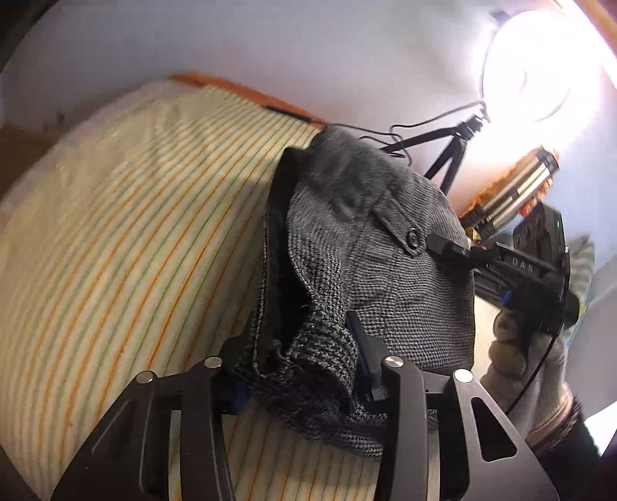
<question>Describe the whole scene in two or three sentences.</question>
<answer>A folded dark grey woven garment with a button lies on a cream surface with orange and green stripes, and the black jaws of a gripper reach in from the bottom edge. On the right, a gloved hand holds another black gripper device against the garment. A bright ring-shaped light and a black tripod stand in the background near a pale wall.</answer>
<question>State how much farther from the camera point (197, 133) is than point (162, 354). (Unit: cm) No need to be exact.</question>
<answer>10cm</answer>
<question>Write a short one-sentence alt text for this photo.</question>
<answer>Two black grippers handle a folded grey garment on a striped cloth beneath a bright ring light.</answer>
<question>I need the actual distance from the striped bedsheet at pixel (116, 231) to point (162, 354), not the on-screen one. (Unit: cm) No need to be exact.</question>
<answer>8cm</answer>
